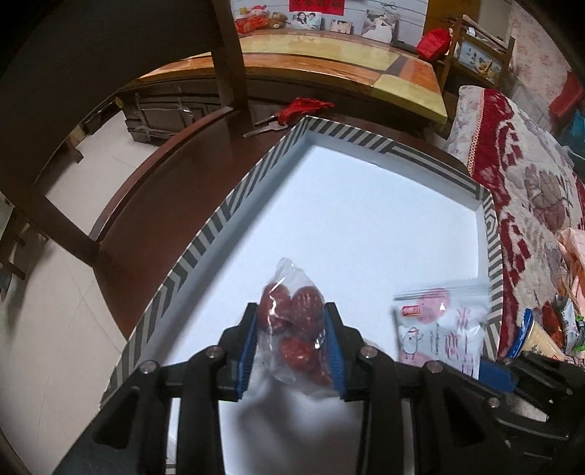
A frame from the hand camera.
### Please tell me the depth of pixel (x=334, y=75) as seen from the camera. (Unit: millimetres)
The range from the camera to pixel (x=334, y=75) is 349 mm.

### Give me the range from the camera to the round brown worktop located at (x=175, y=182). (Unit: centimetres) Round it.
The range from the camera to the round brown worktop located at (x=175, y=182) is 22 cm.

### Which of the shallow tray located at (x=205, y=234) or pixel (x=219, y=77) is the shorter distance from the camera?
Between the shallow tray located at (x=205, y=234) and pixel (x=219, y=77), the lens is nearest to the shallow tray located at (x=205, y=234).

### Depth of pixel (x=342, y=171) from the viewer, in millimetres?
Pixel (x=342, y=171) sits 216 mm from the camera.

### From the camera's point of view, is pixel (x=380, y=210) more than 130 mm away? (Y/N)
Y.

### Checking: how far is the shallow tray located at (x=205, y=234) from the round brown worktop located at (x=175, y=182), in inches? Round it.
The round brown worktop located at (x=175, y=182) lies at a distance from the shallow tray located at (x=205, y=234) of about 5 in.

